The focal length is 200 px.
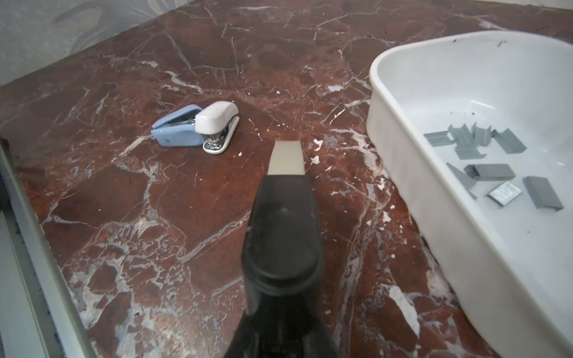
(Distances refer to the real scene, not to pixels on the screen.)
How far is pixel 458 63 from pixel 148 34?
581 millimetres

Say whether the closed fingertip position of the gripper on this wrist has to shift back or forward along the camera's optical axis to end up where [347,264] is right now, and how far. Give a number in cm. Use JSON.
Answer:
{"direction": "forward", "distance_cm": 5.8}

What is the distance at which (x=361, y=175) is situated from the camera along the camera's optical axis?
7.63 inches

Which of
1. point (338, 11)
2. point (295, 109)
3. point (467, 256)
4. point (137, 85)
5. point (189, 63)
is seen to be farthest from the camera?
point (338, 11)

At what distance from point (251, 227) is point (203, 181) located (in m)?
0.152

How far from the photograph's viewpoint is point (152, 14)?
56.8 cm

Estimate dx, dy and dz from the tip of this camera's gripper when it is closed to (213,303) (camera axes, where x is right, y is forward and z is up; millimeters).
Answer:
(-47, 52, -33)

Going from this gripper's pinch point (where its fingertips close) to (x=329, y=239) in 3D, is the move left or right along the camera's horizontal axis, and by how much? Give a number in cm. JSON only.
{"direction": "right", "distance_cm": 4.2}

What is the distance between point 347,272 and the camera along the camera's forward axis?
149mm

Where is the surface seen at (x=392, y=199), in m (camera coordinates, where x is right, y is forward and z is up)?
(0.100, 0.178, -0.016)

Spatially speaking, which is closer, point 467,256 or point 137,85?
point 467,256

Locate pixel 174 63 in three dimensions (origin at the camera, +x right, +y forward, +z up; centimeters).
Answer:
(-19.0, 36.7, 19.9)

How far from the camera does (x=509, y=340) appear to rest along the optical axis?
9.7cm

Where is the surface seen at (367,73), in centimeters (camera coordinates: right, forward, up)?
(12.6, 28.8, 14.3)

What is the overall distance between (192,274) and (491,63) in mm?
331

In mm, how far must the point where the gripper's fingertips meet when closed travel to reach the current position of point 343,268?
75

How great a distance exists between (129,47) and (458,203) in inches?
23.41

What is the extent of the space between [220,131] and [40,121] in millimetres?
312

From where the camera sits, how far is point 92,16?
0.485 meters

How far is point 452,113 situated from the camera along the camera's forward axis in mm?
224

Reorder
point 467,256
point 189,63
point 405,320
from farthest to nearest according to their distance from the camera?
point 189,63, point 405,320, point 467,256

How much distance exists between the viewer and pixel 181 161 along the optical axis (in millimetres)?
229

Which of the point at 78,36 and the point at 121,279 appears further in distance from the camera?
the point at 78,36

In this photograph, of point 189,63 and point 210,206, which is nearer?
point 210,206

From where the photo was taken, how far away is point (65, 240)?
0.188 m

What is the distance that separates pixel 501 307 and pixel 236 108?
0.250 meters

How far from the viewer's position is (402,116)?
138 mm
